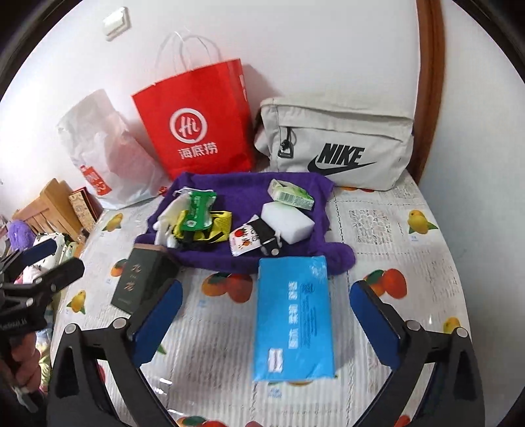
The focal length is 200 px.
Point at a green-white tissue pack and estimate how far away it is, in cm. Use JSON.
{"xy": [290, 194], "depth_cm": 33.2}
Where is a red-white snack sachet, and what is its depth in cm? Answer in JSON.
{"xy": [242, 241], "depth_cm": 32.9}
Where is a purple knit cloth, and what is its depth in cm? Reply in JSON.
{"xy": [242, 187], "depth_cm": 43.7}
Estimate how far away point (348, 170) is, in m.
0.374
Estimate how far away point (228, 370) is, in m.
0.215
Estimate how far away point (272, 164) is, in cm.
42.9
